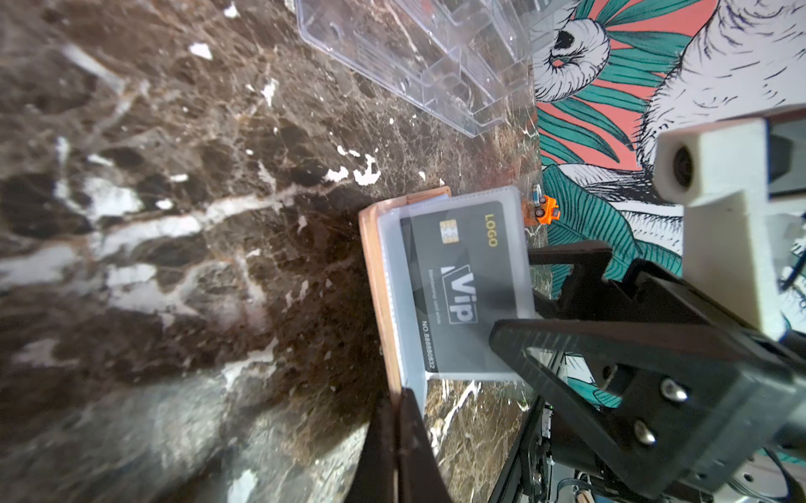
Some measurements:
<question>Quick check: fingertips to the credit card at [462, 287], along the approach axis, how far?</question>
<answer>Approx. 5 centimetres</answer>
<question>Are the gripper and the credit card at [462, 287] aligned to within 1 centimetre? True or false?</question>
<answer>False</answer>
